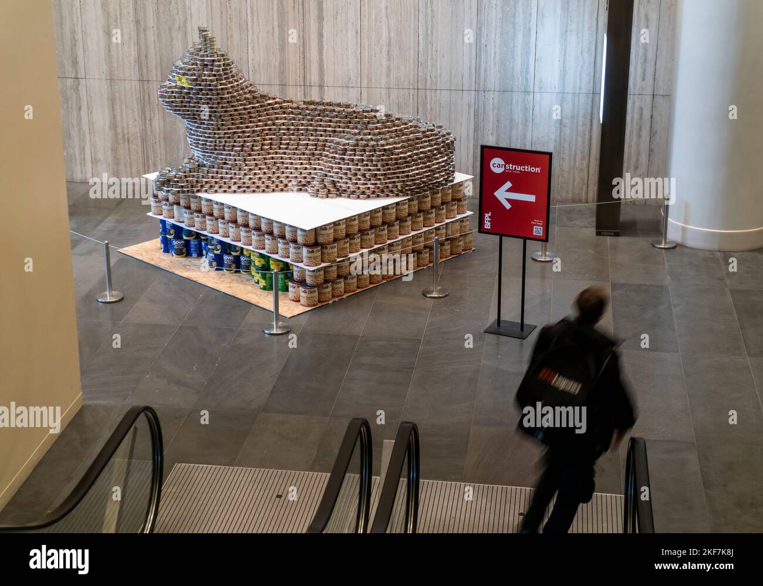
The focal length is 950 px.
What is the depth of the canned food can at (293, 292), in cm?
1010.2
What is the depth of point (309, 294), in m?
9.914
